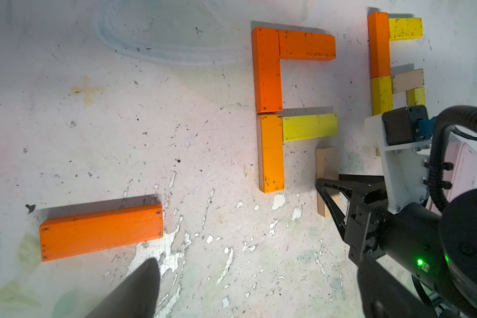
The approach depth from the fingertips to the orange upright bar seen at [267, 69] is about 19.4 cm.
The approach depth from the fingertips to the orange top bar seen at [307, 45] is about 22.8 cm.
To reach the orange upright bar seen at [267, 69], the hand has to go right.
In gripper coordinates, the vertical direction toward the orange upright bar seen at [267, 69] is up.
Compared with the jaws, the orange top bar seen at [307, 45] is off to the right.
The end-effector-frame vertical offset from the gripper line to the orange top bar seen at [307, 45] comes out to 6.0 cm up.
